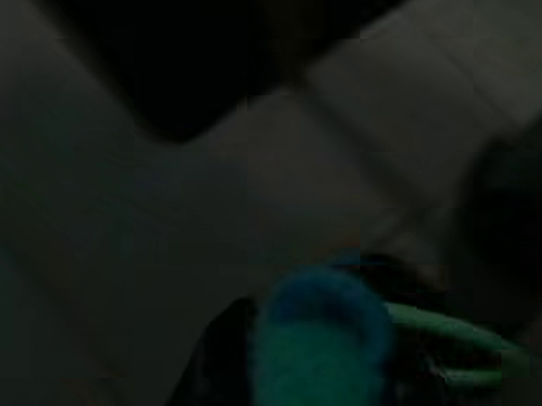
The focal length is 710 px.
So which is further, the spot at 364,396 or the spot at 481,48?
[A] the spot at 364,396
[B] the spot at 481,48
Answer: B
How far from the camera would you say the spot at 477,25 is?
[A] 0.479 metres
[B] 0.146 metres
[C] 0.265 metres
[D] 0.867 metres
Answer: D
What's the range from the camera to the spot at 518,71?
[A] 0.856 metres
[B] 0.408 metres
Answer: A
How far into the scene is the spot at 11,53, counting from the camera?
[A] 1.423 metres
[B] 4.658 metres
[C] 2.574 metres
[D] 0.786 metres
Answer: D
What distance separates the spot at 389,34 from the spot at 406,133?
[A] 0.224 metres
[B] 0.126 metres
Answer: B
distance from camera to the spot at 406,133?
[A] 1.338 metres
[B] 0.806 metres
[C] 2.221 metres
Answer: B
